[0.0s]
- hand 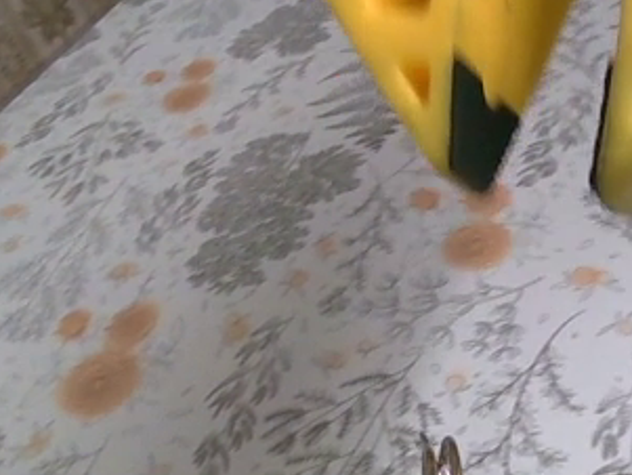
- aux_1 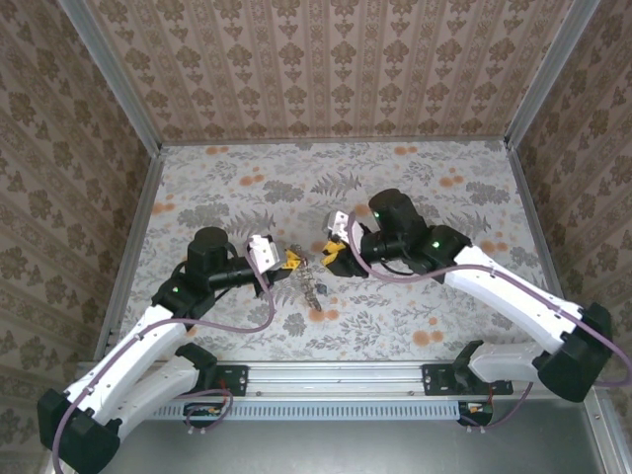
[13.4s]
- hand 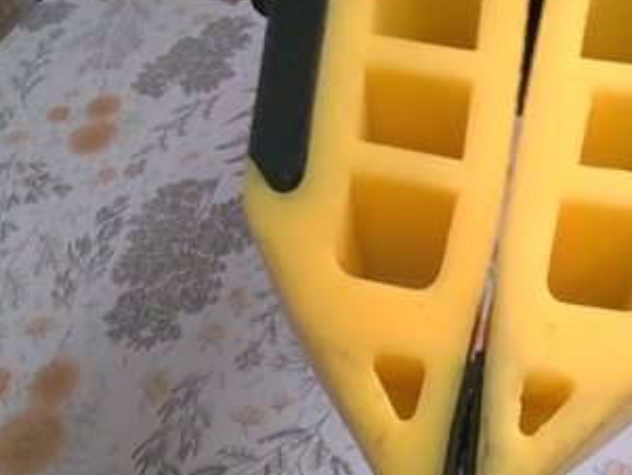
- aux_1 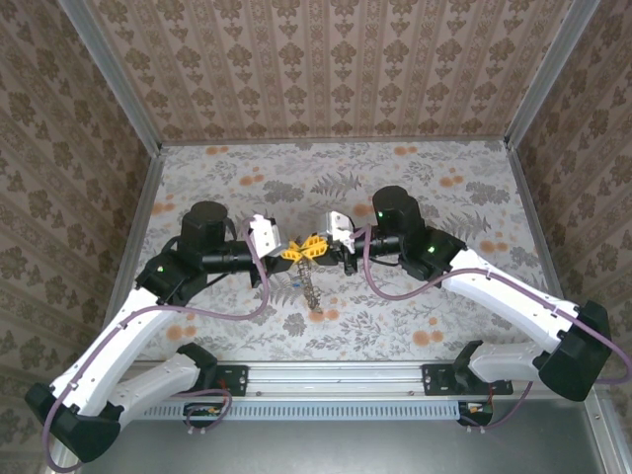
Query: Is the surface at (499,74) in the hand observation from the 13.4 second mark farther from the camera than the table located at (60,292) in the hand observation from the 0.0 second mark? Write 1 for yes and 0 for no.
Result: 0
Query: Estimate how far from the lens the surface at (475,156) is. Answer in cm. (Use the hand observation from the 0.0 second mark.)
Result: about 11.8 centimeters
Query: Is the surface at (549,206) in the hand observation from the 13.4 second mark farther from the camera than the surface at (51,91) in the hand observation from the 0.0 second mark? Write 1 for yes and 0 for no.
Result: 0
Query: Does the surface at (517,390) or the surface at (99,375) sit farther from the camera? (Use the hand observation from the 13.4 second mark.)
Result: the surface at (99,375)
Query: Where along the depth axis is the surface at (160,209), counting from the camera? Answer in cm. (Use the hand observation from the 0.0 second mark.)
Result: about 56.5 centimeters
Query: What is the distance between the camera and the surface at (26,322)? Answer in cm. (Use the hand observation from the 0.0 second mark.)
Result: about 51.3 centimeters
